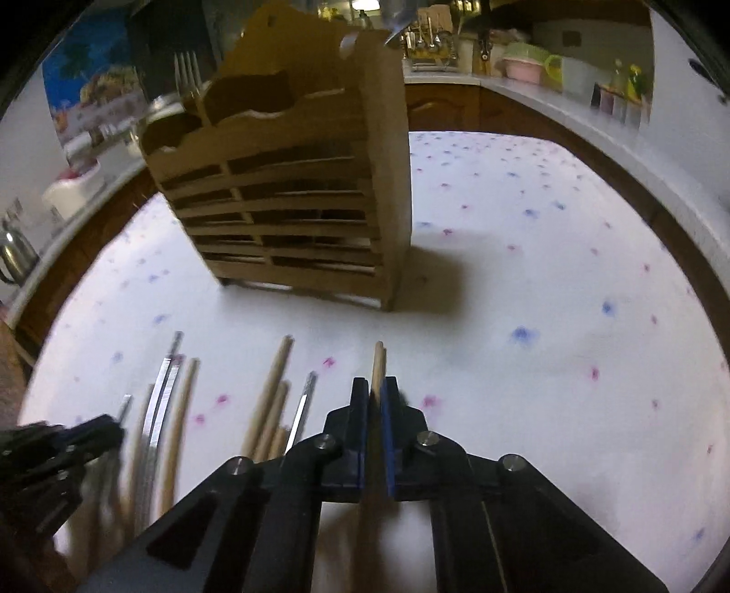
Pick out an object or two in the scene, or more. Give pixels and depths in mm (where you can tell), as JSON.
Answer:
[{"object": "slatted wooden utensil holder", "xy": [292, 205], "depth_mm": 118}, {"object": "fork", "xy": [187, 73]}, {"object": "wooden chopstick", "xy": [378, 358], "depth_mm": 133}]

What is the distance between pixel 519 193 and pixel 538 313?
0.481ft

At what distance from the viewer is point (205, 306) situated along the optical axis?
0.598ft

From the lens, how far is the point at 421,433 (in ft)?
0.262

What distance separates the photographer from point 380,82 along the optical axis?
0.263 feet

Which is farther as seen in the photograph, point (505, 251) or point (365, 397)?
point (505, 251)

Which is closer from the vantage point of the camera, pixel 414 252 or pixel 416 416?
pixel 416 416

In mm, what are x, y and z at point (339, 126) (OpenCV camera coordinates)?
(-11, -65, 82)

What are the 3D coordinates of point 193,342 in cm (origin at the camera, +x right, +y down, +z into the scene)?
(-12.0, 2.0, 16.2)

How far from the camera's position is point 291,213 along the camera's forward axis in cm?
12.6

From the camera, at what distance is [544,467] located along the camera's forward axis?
91mm

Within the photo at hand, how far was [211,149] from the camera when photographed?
0.099 m

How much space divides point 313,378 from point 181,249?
0.226 metres

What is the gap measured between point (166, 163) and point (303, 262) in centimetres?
10.4

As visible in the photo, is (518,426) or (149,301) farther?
(149,301)

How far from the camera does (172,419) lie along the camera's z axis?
5.05 inches

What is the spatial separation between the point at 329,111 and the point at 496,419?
139mm

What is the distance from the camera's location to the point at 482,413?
0.113m
